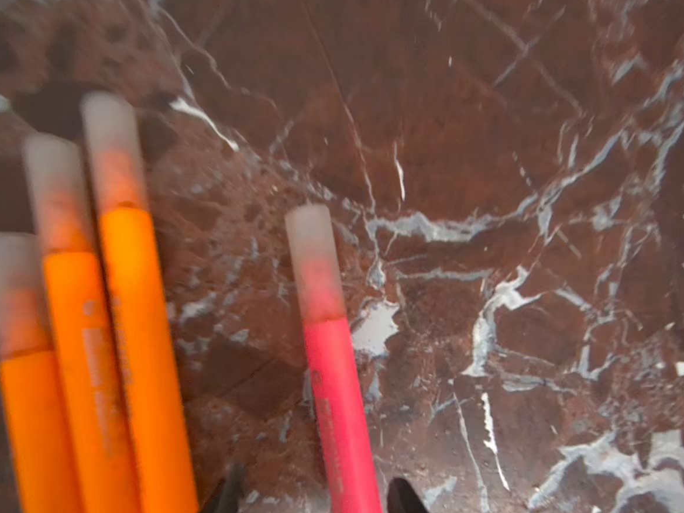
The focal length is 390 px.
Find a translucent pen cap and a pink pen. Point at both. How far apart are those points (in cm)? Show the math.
Translucent pen cap: pixel (106, 112), depth ≈ 12.6 cm
Pink pen: pixel (348, 461), depth ≈ 12.1 cm
Offset across the image ≈ 12.8 cm
Depth offset = 12.6 - 12.1 = 0.5 cm
Straight-line distance = √(offset across the image² + depth offset²) = √(12.8² + 0.5²) = 12.8 cm
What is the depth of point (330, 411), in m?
0.124
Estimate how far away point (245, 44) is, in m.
0.144
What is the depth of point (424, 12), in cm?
15.2
